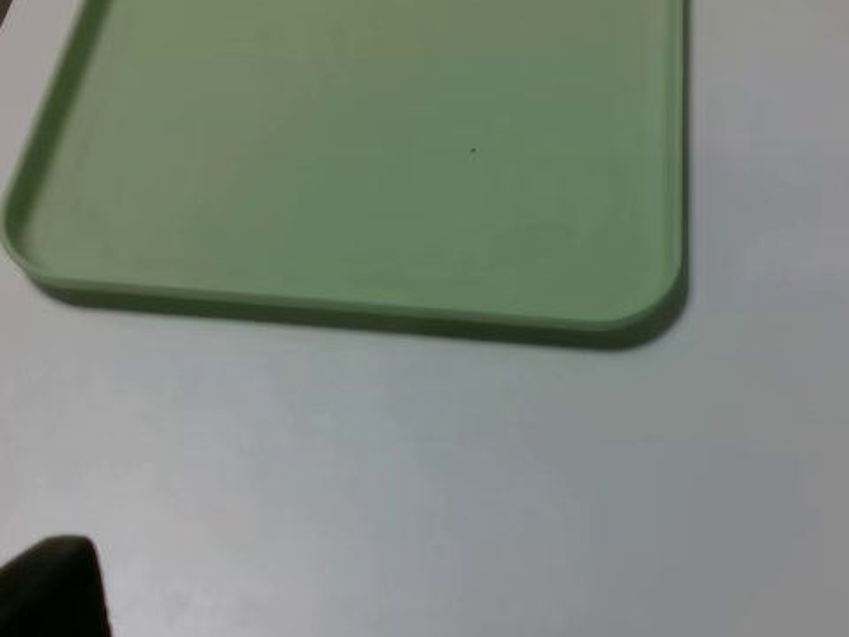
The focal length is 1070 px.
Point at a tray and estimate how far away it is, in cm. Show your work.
Location: (393, 119)
Edges: (36, 123), (684, 126)
Span in pixels = sqrt((684 - 36)^2 + (126 - 123)^2) = 648 px
Actual span: about 26.4 cm
Depth = focal length * actual span / span in pixels = 1070 * 26.4 / 648 = 43.6 cm
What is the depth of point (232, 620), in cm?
34.3
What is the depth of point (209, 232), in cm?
41.9
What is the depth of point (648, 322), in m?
0.397
